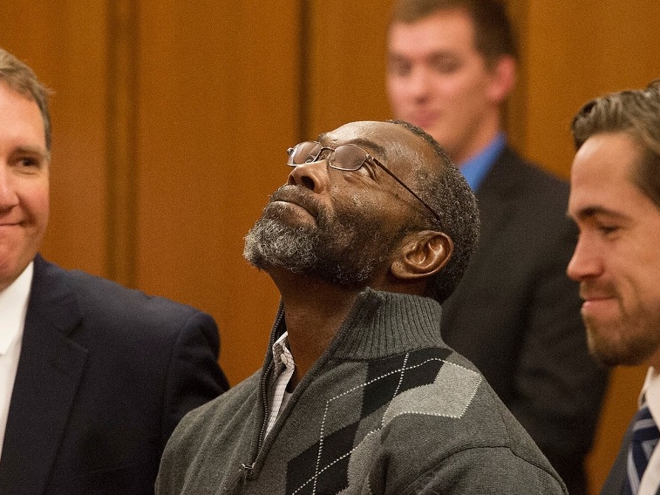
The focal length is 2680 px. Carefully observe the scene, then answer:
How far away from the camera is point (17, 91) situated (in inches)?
179

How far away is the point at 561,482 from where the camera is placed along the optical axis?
311cm

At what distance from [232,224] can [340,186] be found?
4.39 metres

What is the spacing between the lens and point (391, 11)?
7201 mm

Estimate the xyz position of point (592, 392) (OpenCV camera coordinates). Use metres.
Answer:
(0.56, 0.31, 5.69)

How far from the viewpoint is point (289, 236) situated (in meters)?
3.33

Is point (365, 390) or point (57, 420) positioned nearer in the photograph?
point (365, 390)

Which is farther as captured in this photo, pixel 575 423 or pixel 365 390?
pixel 575 423

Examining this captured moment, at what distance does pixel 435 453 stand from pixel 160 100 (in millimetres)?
5072

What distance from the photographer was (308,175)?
343 centimetres

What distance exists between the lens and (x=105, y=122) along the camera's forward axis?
804cm

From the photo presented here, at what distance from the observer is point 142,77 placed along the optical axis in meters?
7.97

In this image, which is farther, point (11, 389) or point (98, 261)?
point (98, 261)

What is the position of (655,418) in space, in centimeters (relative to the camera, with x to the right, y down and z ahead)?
(49, 26, 408)

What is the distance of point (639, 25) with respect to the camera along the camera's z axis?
6.80 meters

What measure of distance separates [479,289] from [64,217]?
8.71 ft

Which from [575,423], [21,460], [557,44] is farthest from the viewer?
[557,44]

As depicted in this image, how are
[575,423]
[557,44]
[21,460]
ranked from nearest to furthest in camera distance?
[21,460] < [575,423] < [557,44]

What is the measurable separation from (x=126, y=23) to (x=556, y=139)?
164 centimetres

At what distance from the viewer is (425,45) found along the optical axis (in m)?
6.41

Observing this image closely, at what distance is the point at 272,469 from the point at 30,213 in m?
1.36

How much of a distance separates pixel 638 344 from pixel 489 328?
1600 millimetres

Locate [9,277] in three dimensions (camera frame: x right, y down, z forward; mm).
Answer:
(-536, 50, 4485)
